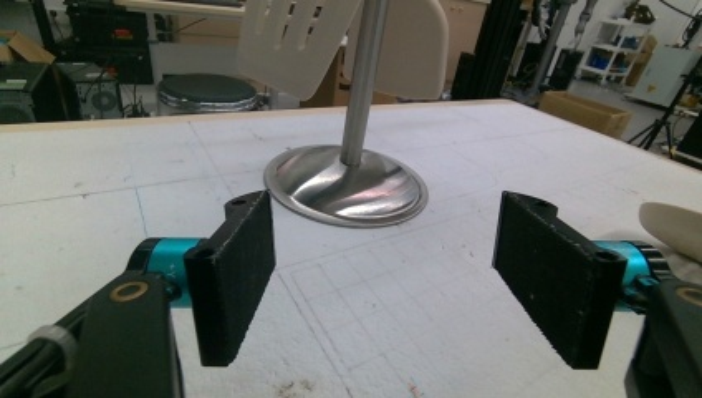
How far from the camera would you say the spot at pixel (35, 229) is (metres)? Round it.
0.23
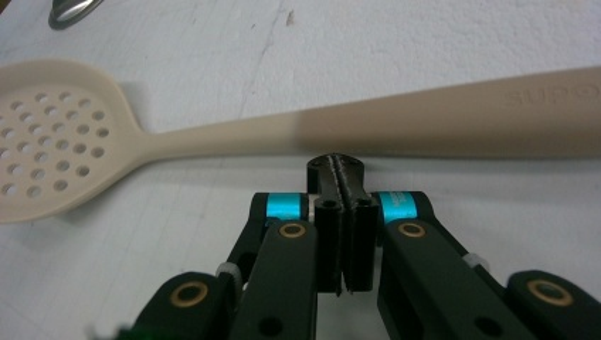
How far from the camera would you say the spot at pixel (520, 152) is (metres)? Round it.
0.09
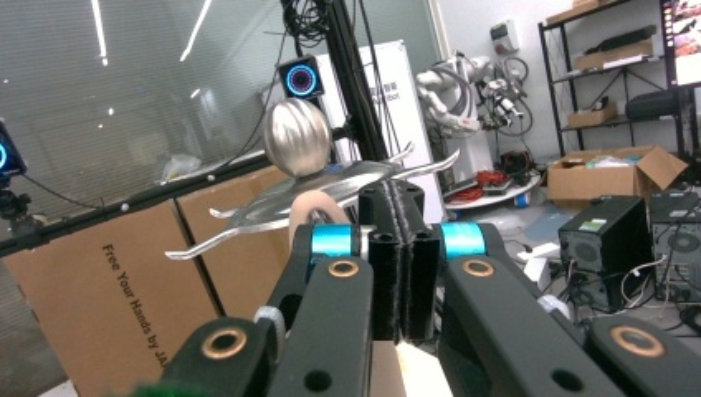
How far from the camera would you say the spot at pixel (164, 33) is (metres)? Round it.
2.31
